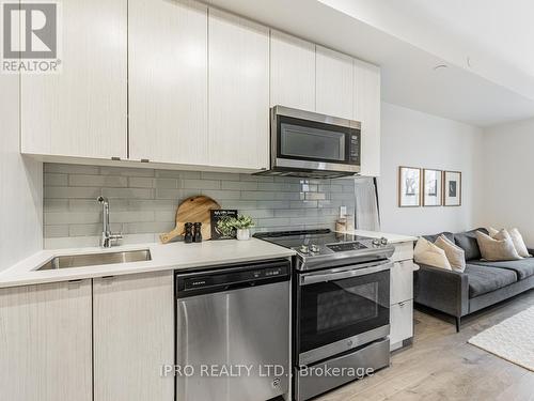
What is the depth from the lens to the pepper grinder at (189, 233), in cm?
203.7
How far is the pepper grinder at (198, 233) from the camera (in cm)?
206.4
